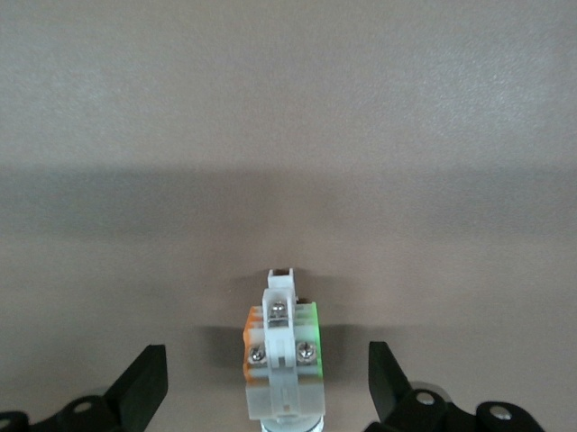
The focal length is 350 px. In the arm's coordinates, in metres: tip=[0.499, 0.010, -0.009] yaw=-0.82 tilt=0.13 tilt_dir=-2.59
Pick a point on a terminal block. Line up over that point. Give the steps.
Terminal block: pixel (283, 360)
Spot straight below the gripper: (269, 351)
Offset right in the picture ≈ 0.008 m
Offset up in the picture ≈ 0.016 m (as if seen from straight overhead; perspective puts the point's pixel below the landing spot)
Picture right, in the arm's axes = (cos(yaw), sin(yaw)) = (cos(-0.82), sin(-0.82)) = (0.682, -0.731)
Picture up, in the arm's axes = (-sin(yaw), cos(yaw)) = (0.731, 0.682)
Move = offset right × picture right + offset up × picture up = 0.008 × (0.682, -0.731) + 0.016 × (0.731, 0.682) = (0.017, 0.005) m
Goal = tip + move = (0.499, 0.010) + (0.017, 0.005) = (0.516, 0.015) m
Distance to move = √(0.017² + 0.005²) = 0.018 m
Lined up before the move (within 0.02 m)? 0.018 < 0.02, so yes
